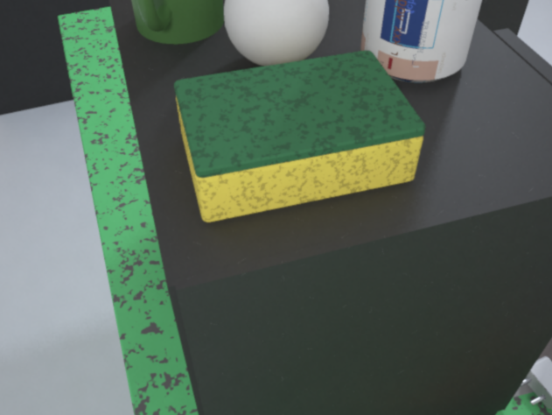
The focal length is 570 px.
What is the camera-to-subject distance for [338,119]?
278 mm

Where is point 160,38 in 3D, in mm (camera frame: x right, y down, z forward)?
(-81, -119, 395)

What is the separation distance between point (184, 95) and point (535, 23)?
8.618 ft

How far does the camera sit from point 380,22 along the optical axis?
34.0cm

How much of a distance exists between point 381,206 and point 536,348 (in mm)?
236

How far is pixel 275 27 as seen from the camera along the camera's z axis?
0.329 metres

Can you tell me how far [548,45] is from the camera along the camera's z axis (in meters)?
2.372

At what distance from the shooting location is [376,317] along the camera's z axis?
0.329m

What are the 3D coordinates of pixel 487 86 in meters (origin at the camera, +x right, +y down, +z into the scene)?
(0.135, -0.077, 0.359)

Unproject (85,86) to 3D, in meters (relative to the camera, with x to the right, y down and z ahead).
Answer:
(-0.306, -0.195, 0.903)

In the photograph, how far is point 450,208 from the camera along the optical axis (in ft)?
0.944

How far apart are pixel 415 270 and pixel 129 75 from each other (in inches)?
8.61

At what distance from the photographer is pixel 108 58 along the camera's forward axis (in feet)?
3.145

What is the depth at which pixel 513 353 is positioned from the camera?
0.434 metres

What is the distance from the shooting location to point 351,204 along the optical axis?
29.0 cm
